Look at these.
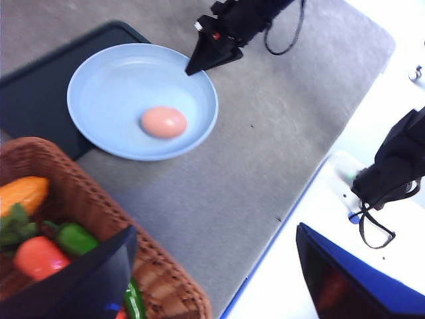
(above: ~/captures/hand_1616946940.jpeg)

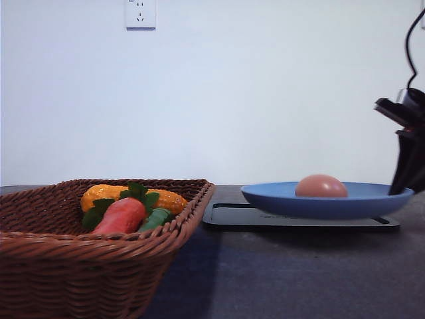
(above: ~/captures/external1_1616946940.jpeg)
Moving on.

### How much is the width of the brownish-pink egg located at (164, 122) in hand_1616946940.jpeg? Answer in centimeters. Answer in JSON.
{"answer_cm": 6.7}

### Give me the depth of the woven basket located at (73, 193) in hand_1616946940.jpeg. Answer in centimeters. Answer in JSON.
{"answer_cm": 34.9}

